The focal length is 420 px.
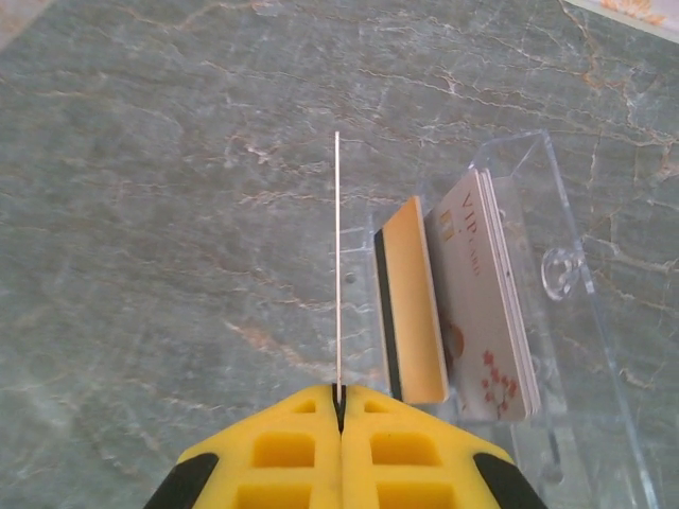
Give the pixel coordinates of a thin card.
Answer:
[337, 266]

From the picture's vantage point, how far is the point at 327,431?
0.231 ft

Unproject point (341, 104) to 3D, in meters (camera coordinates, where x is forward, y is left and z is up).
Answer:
(0.292, 0.002, 0.103)

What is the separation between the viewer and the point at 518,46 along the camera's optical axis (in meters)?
0.28

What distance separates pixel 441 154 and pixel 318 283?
114 millimetres

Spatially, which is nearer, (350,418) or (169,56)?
(350,418)

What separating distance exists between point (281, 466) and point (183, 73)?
0.34m

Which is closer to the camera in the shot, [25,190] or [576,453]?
[576,453]

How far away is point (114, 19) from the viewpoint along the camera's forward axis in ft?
1.20

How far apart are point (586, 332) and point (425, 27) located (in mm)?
234

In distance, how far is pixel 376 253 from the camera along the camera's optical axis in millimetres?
220

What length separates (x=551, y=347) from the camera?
217mm

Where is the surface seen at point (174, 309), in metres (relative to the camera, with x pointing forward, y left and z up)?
(0.263, 0.108, -0.037)

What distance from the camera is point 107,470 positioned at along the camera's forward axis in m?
0.24

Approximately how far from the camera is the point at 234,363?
0.24 metres

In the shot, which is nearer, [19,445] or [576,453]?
[576,453]

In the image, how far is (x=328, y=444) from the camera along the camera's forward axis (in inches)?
2.60

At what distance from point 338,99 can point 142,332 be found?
205 millimetres
